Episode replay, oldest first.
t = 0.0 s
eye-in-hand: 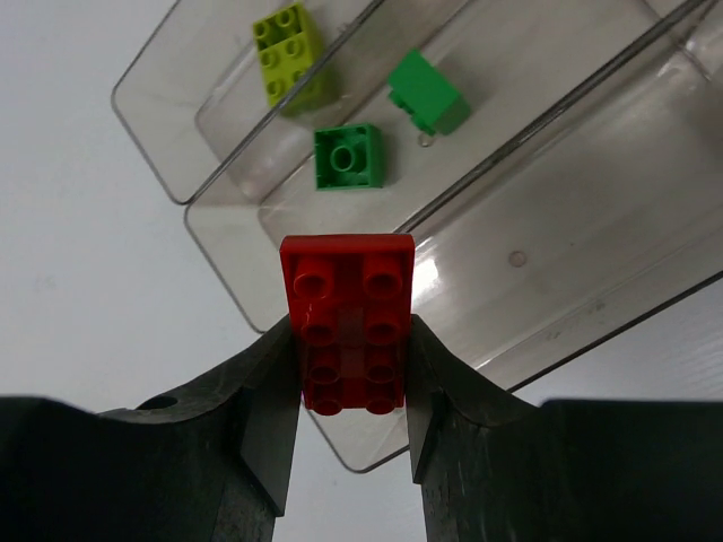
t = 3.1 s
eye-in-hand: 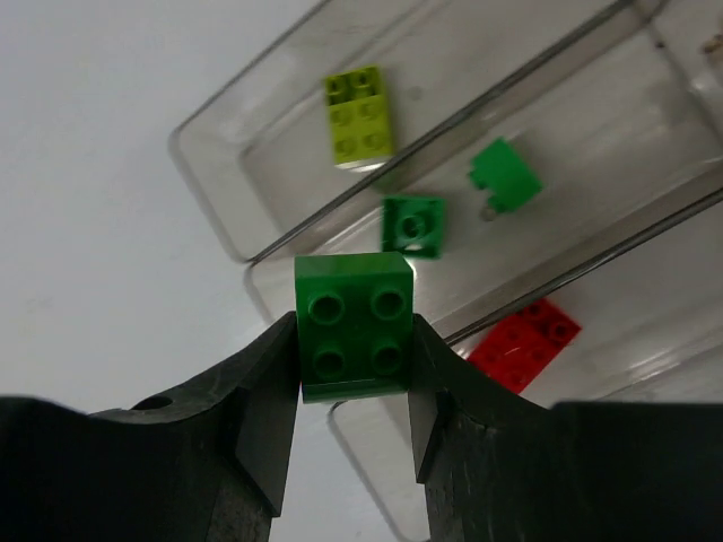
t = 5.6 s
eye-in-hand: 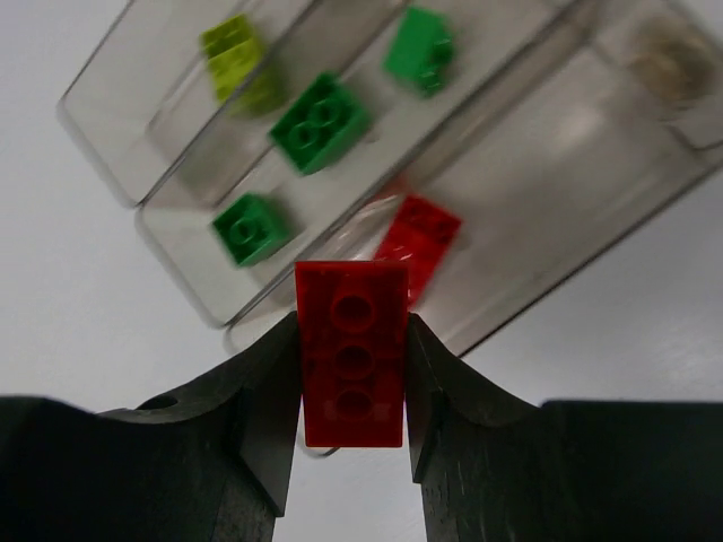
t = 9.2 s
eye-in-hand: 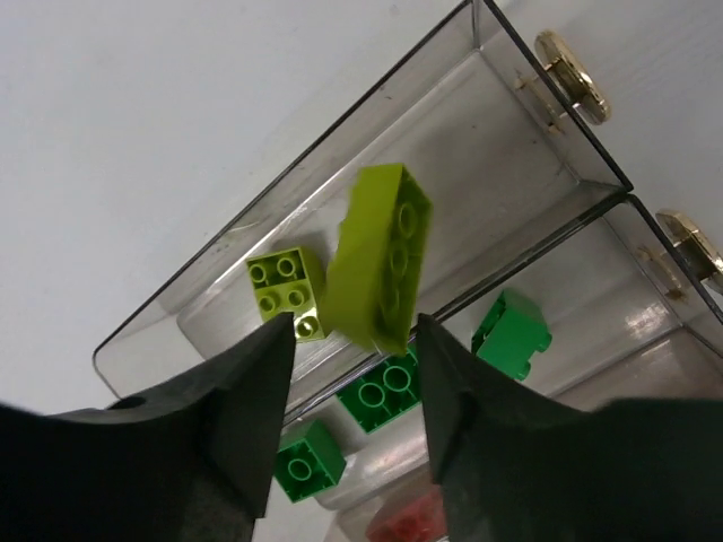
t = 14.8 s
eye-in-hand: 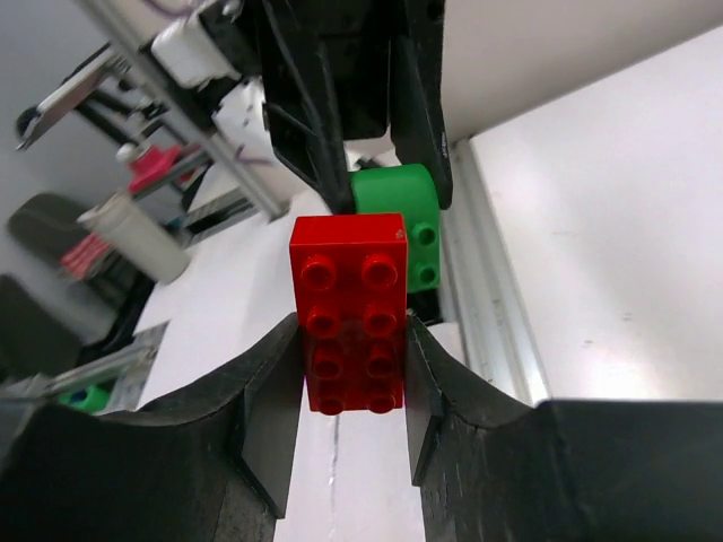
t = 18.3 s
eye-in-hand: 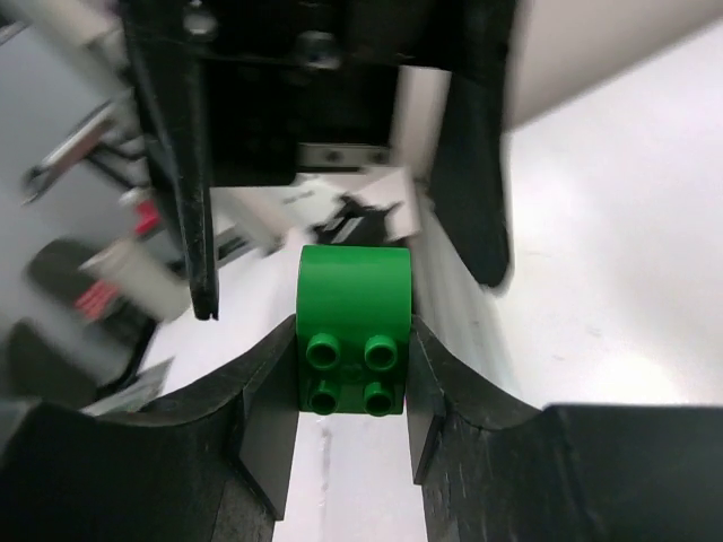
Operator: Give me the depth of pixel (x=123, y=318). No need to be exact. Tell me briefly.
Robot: From the lens, pixel (x=123, y=318) is about 264 centimeters away.
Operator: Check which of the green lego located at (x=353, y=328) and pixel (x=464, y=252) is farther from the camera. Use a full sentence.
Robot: When the green lego located at (x=353, y=328) and pixel (x=464, y=252) are compared by camera distance, the farther is pixel (x=464, y=252).
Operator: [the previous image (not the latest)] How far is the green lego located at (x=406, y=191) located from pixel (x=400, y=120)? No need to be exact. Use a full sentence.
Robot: The real-world distance between the green lego located at (x=406, y=191) and pixel (x=400, y=120) is approximately 4 centimeters.
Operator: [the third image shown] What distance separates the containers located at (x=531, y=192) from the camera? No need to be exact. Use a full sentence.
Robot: From the look of it, the containers located at (x=531, y=192) are 23 centimeters from the camera.
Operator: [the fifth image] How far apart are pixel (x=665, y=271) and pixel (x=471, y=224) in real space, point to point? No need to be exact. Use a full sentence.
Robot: A string stretched from pixel (x=665, y=271) to pixel (x=471, y=224) would measure 23 centimeters.
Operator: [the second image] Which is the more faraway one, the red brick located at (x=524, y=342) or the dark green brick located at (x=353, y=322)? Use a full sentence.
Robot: Of the red brick located at (x=524, y=342) and the dark green brick located at (x=353, y=322), the one with the larger depth is the red brick.
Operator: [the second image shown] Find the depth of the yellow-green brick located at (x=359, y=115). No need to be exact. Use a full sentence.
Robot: The yellow-green brick located at (x=359, y=115) lies at roughly 23 centimeters from the camera.
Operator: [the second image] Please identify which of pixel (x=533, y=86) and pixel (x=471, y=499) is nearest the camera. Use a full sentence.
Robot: Between pixel (x=533, y=86) and pixel (x=471, y=499), the one closer to the camera is pixel (x=471, y=499).
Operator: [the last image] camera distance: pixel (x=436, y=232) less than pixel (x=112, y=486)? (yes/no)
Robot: no
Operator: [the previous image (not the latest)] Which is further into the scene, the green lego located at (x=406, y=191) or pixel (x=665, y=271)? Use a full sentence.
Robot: Between the green lego located at (x=406, y=191) and pixel (x=665, y=271), the greater distance from the camera belongs to pixel (x=665, y=271).
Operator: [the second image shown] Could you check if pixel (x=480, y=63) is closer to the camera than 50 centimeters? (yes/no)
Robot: yes
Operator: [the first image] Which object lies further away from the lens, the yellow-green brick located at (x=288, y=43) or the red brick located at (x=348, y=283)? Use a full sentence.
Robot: Between the yellow-green brick located at (x=288, y=43) and the red brick located at (x=348, y=283), the greater distance from the camera belongs to the yellow-green brick.
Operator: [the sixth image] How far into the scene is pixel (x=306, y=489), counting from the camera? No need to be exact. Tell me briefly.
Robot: The depth of pixel (x=306, y=489) is 47 centimeters.
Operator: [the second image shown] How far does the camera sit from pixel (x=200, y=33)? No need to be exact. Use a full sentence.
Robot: From the look of it, pixel (x=200, y=33) is 28 centimeters from the camera.
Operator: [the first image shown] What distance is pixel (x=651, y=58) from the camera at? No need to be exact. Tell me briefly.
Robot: Pixel (x=651, y=58) appears at a camera distance of 19 centimeters.
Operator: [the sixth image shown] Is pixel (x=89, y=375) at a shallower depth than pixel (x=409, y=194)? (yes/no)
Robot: no
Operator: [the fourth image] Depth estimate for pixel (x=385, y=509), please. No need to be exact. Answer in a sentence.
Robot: The distance from the camera to pixel (x=385, y=509) comes out to 25 centimeters.
